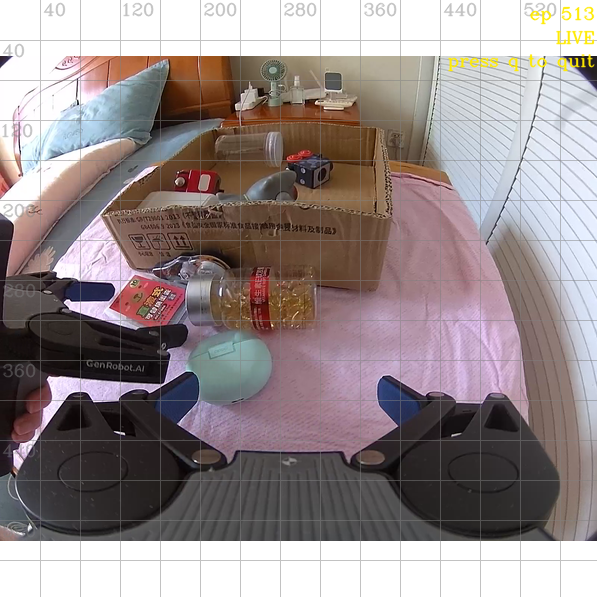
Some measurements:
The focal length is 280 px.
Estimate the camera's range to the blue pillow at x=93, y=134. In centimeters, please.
70.2 centimetres
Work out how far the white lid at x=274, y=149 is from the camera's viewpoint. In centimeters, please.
32.6 centimetres
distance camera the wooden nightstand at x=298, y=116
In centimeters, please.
75.3 centimetres
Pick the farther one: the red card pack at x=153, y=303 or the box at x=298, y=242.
the red card pack
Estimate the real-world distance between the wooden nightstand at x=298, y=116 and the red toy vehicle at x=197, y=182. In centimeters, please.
72.8 centimetres
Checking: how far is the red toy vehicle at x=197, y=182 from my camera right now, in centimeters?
25.3 centimetres
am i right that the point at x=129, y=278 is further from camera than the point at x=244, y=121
nope
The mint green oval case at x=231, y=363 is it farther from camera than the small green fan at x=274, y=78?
nope
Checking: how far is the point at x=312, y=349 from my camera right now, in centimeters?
19.9 centimetres
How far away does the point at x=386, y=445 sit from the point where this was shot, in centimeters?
6.1 centimetres
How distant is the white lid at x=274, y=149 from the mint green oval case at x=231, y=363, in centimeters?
29.4 centimetres
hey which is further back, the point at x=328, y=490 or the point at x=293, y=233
the point at x=293, y=233
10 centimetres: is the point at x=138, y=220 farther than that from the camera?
yep
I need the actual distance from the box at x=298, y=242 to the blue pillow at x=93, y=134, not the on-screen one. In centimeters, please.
112.5 centimetres
